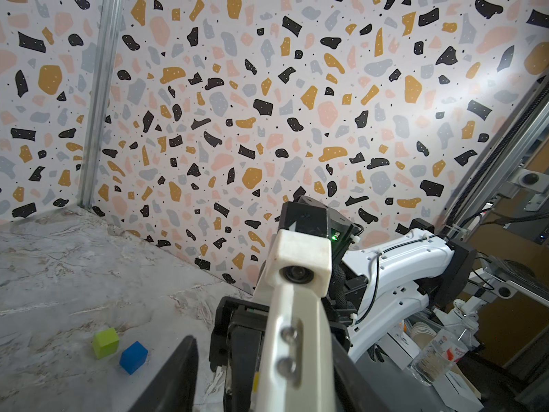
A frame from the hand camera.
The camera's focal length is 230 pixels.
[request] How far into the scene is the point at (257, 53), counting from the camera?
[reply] 25.0 inches.
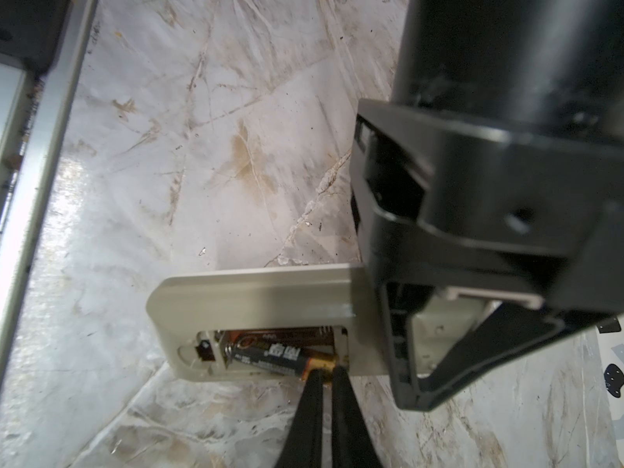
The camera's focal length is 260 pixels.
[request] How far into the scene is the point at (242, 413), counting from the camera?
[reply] 6.9 inches.
